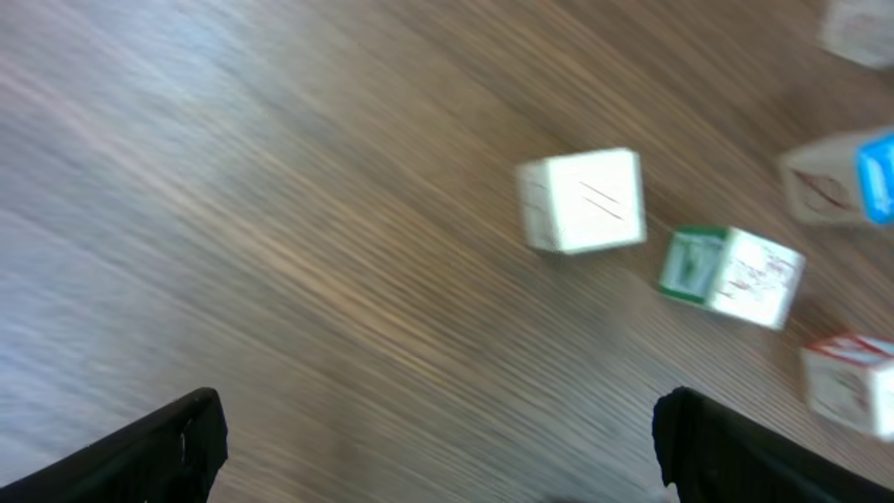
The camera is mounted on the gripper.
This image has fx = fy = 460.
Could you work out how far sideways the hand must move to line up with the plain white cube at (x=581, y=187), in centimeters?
right 4.4

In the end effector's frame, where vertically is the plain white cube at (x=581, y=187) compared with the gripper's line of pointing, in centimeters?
up 2.7

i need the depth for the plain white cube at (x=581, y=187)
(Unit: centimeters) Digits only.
14.6

